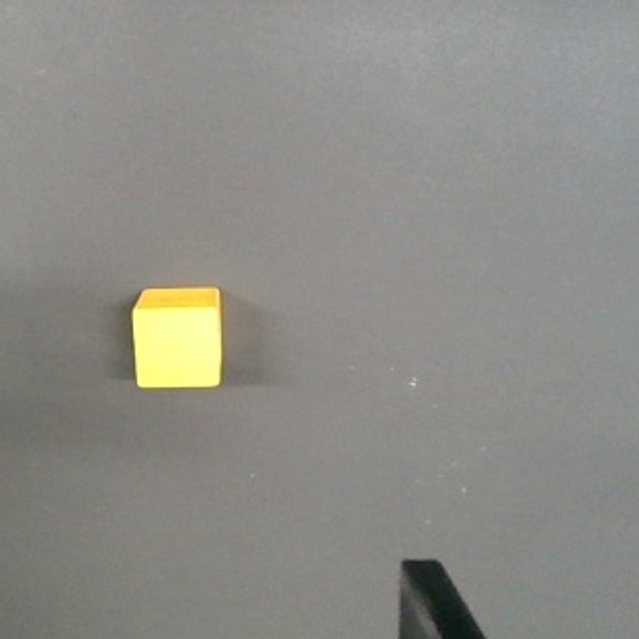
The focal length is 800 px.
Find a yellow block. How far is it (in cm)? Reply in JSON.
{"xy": [179, 320], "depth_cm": 47.5}
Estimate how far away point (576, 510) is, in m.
0.550
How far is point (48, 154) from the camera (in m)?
0.497
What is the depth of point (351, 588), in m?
0.573
